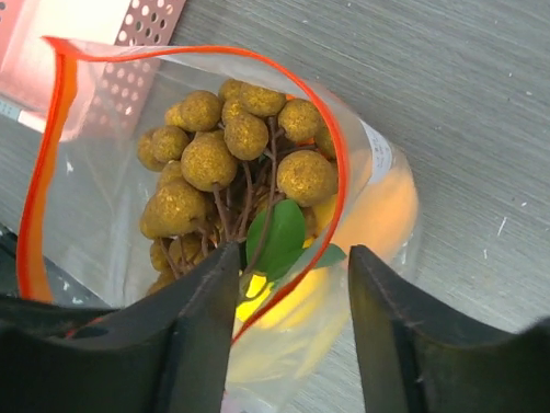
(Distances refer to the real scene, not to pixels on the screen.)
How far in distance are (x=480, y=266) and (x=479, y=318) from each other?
0.142 feet

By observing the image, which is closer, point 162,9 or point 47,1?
point 162,9

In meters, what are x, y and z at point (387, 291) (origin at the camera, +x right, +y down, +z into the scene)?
(0.026, 0.019, 0.097)

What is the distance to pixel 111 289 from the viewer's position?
0.46m

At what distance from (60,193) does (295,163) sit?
1.164 ft

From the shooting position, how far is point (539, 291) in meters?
0.34

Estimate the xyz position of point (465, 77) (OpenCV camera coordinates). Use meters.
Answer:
(0.162, -0.110, 0.354)

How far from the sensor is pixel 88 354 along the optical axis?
47 millimetres

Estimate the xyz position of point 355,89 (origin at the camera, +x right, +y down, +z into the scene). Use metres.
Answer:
(0.073, -0.105, 0.381)

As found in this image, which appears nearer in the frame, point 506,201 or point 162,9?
point 506,201

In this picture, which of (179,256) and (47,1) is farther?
(47,1)

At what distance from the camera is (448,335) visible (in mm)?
68

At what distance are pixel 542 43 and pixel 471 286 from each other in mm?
209

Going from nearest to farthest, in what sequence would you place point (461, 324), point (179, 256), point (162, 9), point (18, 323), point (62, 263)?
point (461, 324)
point (18, 323)
point (179, 256)
point (162, 9)
point (62, 263)

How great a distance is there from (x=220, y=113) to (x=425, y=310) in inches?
7.10

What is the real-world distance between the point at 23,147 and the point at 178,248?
35.0 centimetres

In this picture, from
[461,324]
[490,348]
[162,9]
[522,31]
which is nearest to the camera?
[490,348]

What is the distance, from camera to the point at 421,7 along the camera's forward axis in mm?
364

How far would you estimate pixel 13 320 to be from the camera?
0.531 feet

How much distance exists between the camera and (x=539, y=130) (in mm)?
337

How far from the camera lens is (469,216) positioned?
354 mm

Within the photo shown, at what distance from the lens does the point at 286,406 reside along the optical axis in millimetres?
402

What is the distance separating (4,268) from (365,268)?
49.4cm
